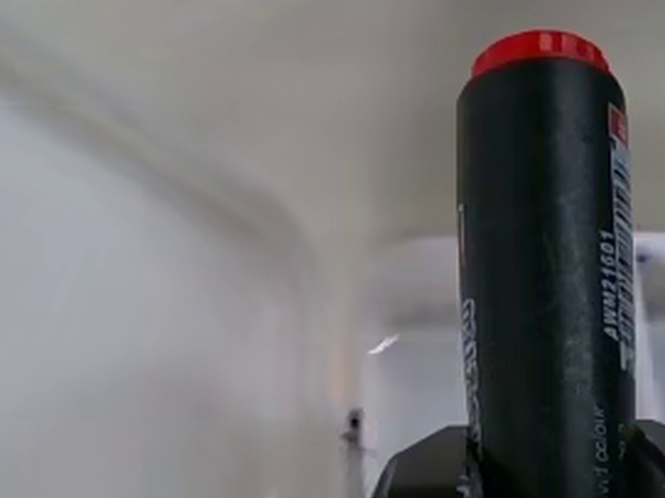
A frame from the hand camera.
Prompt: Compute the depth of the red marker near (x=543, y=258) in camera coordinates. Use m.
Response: About 0.091 m.

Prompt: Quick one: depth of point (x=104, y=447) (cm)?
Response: Roughly 12.2 cm.

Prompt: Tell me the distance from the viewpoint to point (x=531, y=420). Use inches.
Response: I'd say 3.3 in.

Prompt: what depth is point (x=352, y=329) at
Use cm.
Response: Its depth is about 17.3 cm.

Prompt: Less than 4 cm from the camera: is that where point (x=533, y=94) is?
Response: no

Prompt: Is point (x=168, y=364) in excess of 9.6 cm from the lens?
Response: yes

